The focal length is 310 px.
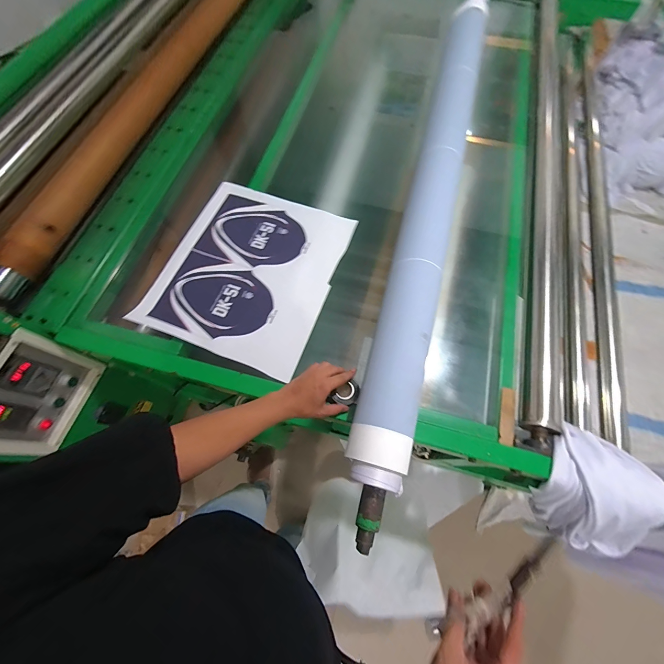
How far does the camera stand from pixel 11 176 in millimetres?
648

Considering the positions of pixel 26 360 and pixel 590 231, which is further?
pixel 590 231

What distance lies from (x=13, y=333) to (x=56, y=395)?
0.202 meters

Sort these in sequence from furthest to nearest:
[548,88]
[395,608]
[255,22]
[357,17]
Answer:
[357,17]
[255,22]
[548,88]
[395,608]

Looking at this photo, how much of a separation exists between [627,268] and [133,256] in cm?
231.6

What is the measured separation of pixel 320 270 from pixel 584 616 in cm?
220.7

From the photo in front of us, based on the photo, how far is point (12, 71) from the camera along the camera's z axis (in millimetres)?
668

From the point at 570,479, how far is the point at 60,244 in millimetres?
1224

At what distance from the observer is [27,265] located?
0.723 m

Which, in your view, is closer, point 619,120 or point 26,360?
point 26,360

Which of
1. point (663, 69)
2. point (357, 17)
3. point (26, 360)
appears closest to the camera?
point (26, 360)

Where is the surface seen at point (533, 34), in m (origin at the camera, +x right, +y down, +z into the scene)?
(0.744, -1.101, 1.140)

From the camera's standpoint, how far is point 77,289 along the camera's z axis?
742mm

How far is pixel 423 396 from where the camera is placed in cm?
65.5

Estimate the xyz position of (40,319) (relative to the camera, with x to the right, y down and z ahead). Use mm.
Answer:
(-680, -30, 719)

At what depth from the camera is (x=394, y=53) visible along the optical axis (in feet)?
6.660

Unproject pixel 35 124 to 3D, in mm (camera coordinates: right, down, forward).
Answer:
(-669, -469, 696)

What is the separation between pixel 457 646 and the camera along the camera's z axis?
1.132ft

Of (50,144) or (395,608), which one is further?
(395,608)

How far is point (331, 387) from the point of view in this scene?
0.565 meters

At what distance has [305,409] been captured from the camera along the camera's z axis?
545 millimetres

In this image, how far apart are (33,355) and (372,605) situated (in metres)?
1.074

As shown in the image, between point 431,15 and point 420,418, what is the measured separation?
2566 mm
